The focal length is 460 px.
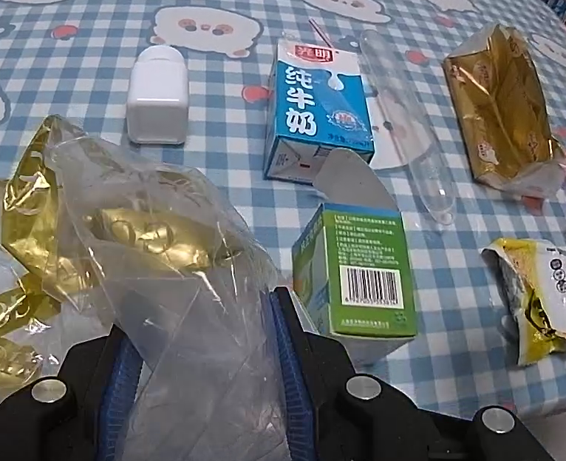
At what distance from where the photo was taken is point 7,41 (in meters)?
0.332

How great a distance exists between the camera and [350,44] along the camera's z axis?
414mm

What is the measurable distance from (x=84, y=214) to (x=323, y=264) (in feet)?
0.480

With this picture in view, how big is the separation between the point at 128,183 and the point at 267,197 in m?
0.197

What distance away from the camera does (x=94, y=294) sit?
0.098m

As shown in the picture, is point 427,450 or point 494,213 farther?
point 494,213

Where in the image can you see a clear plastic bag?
(177,303)

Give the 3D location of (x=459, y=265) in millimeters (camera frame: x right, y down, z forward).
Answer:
(124, 25, 301)

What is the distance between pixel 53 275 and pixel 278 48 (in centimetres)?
27.1

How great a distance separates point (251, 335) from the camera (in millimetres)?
99

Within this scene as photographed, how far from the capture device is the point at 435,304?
11.04 inches

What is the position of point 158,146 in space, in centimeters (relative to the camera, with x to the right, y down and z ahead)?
(-8.5, -5.7, 30.1)

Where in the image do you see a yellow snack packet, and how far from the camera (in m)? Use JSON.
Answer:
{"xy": [539, 295], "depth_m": 0.290}

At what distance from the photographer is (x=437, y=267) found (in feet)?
0.971

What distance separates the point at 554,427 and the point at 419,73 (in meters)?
0.756

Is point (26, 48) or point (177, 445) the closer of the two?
point (177, 445)

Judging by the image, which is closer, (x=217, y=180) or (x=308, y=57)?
(x=217, y=180)

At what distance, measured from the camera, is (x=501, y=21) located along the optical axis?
1.772ft

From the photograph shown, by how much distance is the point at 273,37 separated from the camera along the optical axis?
0.394m
